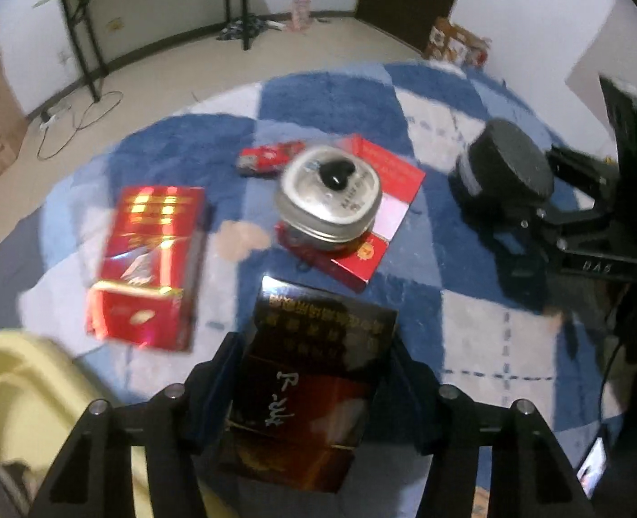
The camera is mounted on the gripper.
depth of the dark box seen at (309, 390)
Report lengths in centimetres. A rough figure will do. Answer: ~10 cm
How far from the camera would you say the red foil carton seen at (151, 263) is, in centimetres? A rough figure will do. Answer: ~12 cm
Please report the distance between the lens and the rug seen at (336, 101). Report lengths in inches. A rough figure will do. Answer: ~8 in
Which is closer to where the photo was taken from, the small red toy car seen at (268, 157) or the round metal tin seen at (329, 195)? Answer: the round metal tin
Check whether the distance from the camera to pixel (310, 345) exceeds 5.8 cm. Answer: yes
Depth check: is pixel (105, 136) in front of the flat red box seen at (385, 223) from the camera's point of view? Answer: no
